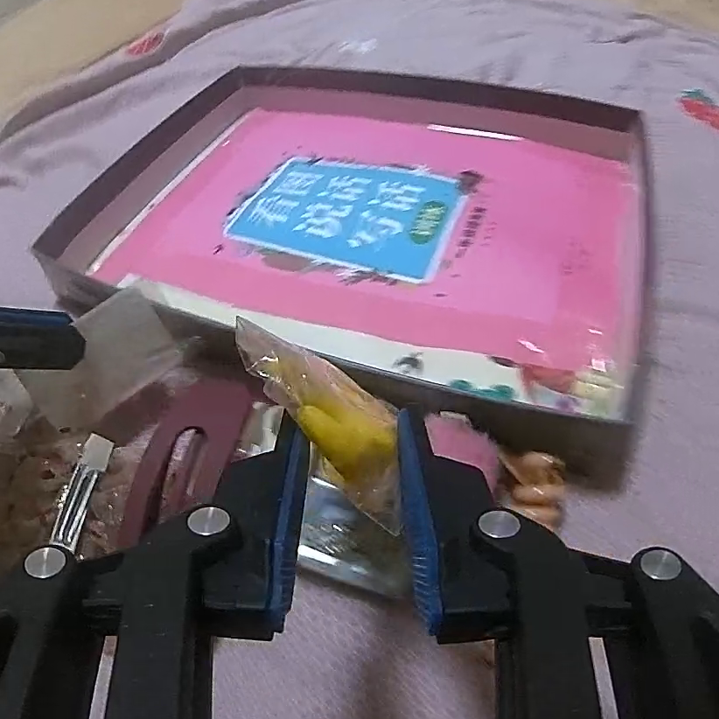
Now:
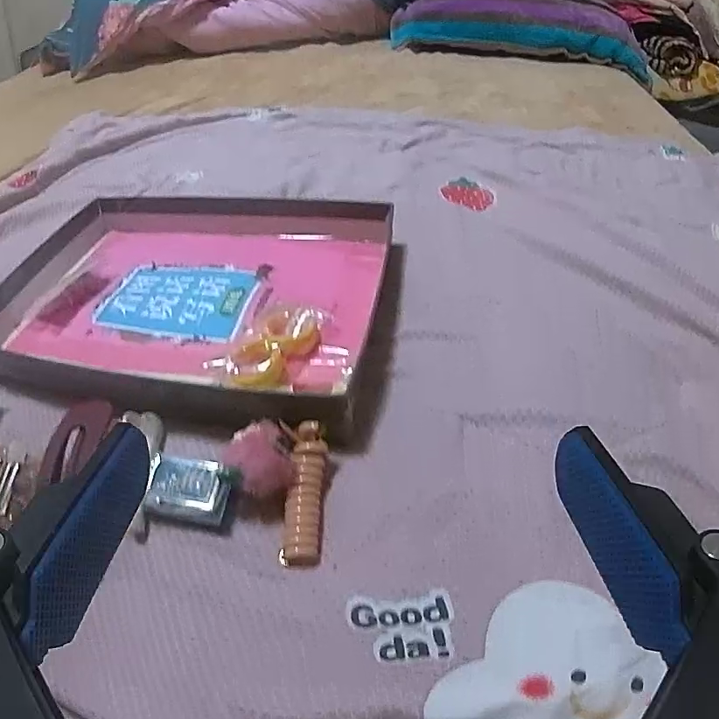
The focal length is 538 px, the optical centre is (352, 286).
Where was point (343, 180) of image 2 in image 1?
[556, 70]
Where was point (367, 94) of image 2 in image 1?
out of view
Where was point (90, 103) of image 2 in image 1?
out of view
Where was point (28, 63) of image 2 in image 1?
out of view
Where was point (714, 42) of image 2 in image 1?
out of view
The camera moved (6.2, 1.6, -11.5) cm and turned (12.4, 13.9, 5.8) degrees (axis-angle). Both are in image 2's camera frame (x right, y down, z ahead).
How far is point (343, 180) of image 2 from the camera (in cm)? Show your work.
In image 1: (556, 70)
Lens distortion: too large to triangulate
Estimated depth ≈ 57.7 cm
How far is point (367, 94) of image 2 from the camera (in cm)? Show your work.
In image 1: out of view, so can't triangulate
Estimated depth ≈ 87.8 cm
